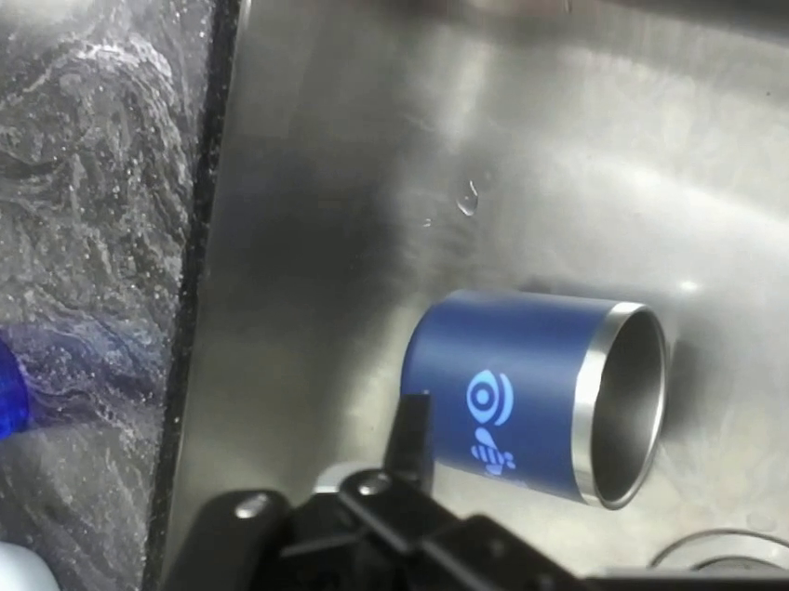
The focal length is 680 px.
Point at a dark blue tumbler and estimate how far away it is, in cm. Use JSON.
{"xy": [536, 365], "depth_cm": 29.9}
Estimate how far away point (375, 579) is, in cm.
11.5
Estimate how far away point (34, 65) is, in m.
0.359
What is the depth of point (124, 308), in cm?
34.7
